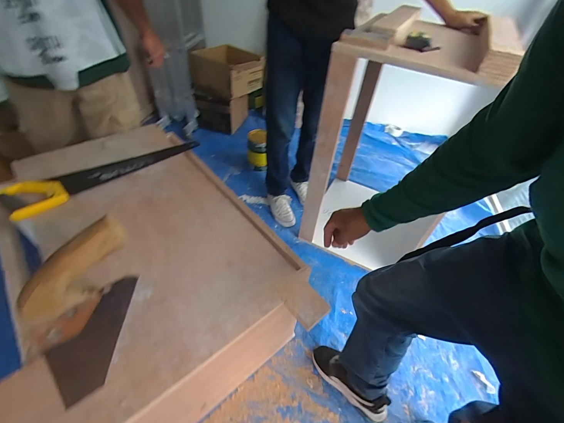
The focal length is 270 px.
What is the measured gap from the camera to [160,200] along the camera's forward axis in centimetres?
80.5

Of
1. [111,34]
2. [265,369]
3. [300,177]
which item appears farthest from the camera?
[300,177]

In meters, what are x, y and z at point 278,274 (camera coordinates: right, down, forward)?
(-0.008, 0.148, 0.647)

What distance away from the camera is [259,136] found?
1.670 metres

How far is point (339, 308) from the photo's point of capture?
1176mm

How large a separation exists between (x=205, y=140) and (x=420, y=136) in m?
1.661

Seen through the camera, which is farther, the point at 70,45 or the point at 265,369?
the point at 265,369

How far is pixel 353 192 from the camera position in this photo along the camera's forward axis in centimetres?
174.8

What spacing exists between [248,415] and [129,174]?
34.09 inches

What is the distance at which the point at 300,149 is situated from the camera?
1.460 meters

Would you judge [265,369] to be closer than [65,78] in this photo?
No

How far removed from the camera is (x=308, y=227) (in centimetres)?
134.7

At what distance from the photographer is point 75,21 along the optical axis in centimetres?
71.1

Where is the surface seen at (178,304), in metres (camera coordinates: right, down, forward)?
(-0.223, 0.200, 0.588)

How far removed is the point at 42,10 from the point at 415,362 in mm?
1570

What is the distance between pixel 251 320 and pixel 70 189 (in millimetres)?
650

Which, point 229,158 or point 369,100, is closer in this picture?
point 369,100

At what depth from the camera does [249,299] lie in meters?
0.610

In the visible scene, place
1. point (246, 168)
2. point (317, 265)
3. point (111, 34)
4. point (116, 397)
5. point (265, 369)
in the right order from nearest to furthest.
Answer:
point (116, 397) < point (111, 34) < point (265, 369) < point (317, 265) < point (246, 168)

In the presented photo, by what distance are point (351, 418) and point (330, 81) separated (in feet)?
3.561

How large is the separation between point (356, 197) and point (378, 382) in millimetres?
1140

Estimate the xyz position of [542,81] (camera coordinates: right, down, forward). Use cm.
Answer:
(26.6, -13.3, 28.1)

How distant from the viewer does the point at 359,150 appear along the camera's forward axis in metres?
2.029
